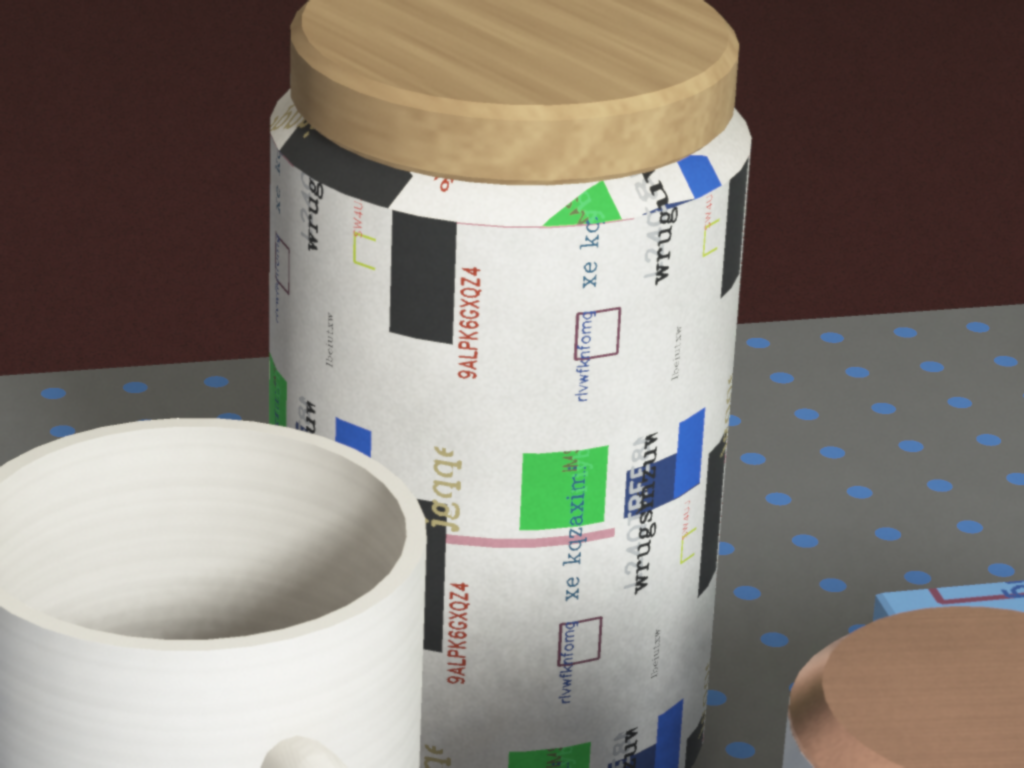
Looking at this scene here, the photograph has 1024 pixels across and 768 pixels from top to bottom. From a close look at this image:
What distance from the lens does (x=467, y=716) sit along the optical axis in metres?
0.593

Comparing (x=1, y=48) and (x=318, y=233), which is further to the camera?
(x=1, y=48)

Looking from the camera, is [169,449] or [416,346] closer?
[169,449]

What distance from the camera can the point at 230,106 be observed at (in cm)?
273.7

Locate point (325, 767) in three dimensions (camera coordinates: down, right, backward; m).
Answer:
(0.055, -0.027, -0.459)

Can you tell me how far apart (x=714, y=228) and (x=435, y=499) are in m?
0.069

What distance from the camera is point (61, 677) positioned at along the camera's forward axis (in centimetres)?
46.4

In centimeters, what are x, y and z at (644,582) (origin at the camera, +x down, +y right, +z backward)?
(3.7, 2.4, -59.1)

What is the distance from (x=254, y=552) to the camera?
52.8 centimetres

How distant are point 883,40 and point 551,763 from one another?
239.6 cm

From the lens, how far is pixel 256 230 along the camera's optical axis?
8.239 ft

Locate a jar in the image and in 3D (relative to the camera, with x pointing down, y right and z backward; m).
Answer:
(525, 343), at (-0.007, 0.002, -0.558)

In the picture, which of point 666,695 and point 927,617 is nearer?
point 927,617

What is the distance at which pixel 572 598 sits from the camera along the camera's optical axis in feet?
1.917

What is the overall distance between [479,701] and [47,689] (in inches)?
5.53

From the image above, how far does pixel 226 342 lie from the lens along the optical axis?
233.4 cm

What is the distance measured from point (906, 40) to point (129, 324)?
913 mm

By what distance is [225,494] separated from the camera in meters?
0.524
